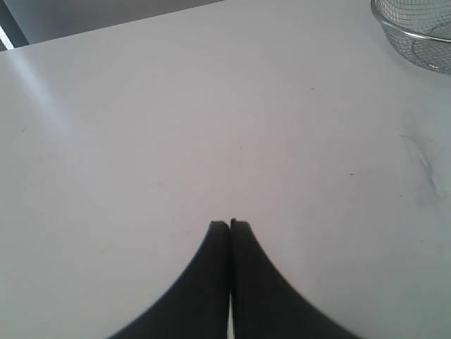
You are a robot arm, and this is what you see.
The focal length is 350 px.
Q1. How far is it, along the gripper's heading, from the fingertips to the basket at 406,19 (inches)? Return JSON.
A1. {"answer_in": 14.0}

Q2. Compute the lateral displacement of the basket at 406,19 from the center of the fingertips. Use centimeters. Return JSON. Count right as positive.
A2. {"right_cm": 21.9}

